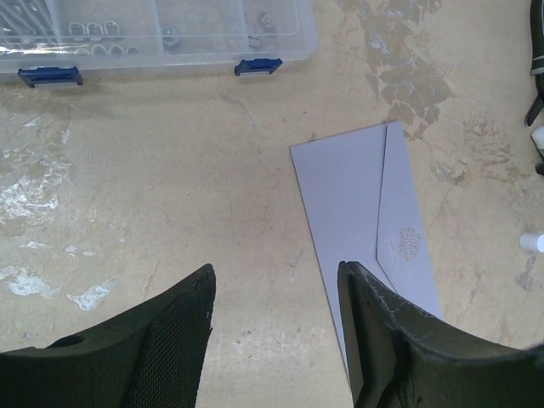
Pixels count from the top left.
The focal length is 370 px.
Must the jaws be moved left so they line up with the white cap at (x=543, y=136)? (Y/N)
N
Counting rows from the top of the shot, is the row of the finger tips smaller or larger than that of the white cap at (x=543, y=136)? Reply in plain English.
The row number is larger for the finger tips.
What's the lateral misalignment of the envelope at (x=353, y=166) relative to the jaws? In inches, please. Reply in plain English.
The sideways correction needed to align the end effector with the envelope at (x=353, y=166) is 2.0 inches to the right.
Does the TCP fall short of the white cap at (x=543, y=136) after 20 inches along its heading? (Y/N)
N
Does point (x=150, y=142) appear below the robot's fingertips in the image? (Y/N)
N.
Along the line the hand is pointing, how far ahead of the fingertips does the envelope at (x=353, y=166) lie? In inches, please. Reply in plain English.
Along the gripper's pointing direction, the envelope at (x=353, y=166) lies ahead of the fingertips by 6.0 inches.
